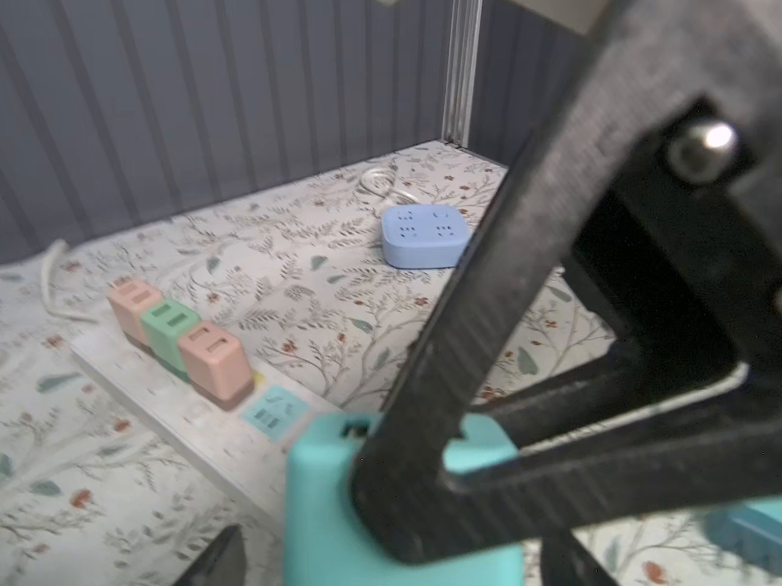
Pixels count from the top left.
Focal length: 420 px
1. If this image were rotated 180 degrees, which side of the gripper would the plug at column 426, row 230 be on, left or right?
left
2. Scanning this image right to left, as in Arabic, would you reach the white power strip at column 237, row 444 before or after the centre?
after
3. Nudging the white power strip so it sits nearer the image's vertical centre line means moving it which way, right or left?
right
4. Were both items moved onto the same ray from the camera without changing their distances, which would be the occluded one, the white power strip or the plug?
the plug
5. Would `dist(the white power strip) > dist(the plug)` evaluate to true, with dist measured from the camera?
no
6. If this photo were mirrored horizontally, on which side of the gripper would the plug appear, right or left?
left
